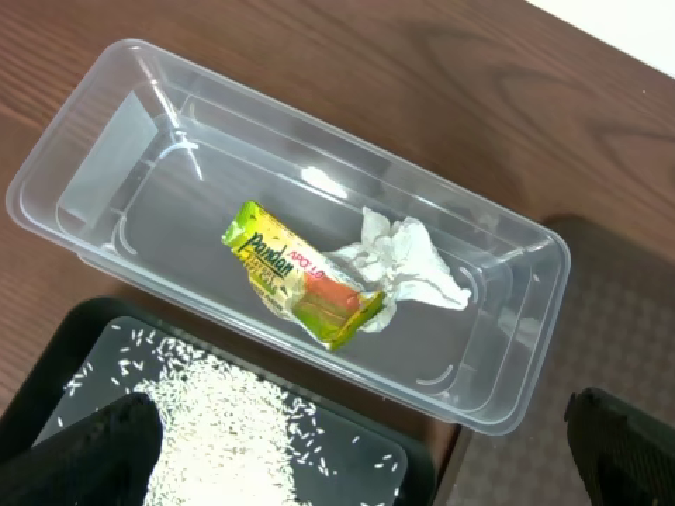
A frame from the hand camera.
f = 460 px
**Question:** depth of point (92,30)
In cm, please.
**Answer:** 41.2 cm

**Question:** Point (567,411) is how far from the camera? In cm, please.
**Answer:** 36.0 cm

**Question:** If you measured straight from point (89,349) to point (594,340) with a ruler, what would you get? In cm, please.
**Answer:** 40.2 cm

